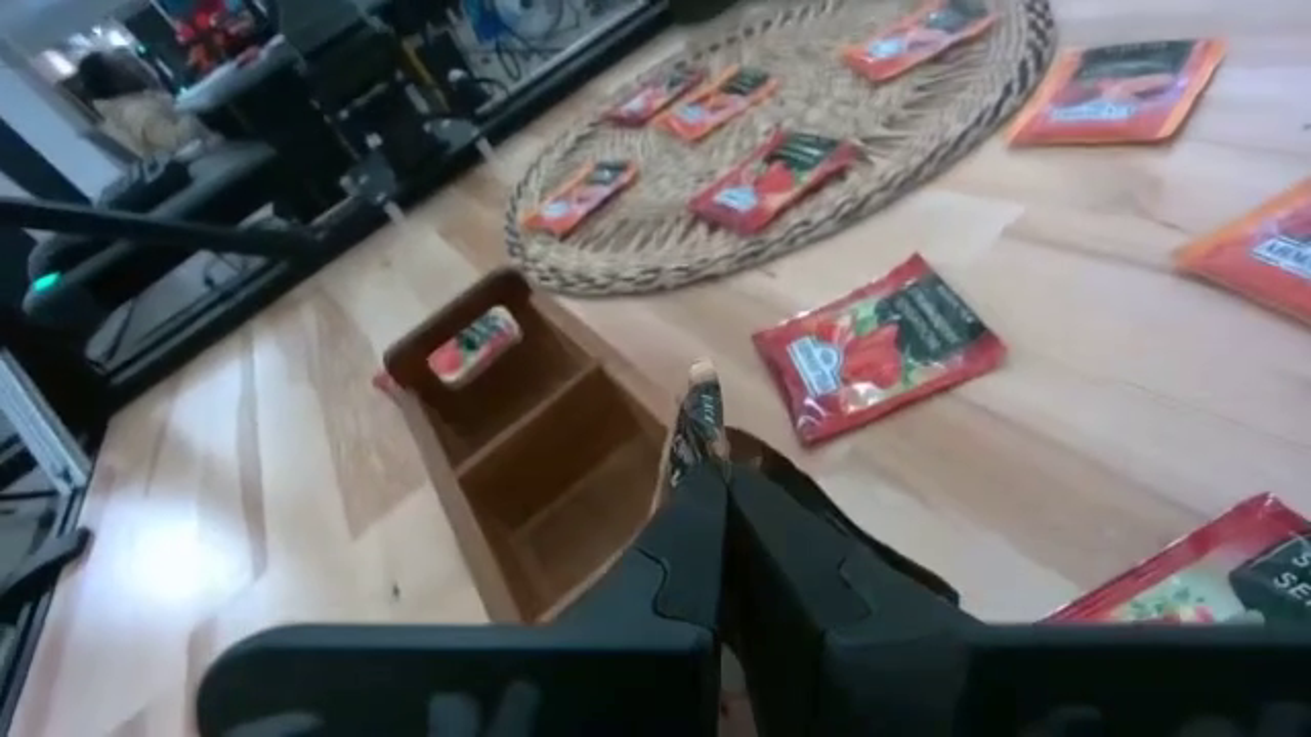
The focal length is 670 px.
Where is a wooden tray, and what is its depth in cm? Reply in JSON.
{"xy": [539, 439], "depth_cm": 24.2}
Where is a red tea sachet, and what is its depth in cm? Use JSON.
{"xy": [898, 340], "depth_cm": 24.5}
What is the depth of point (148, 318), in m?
0.68
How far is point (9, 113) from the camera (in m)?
3.45
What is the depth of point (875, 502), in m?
0.21
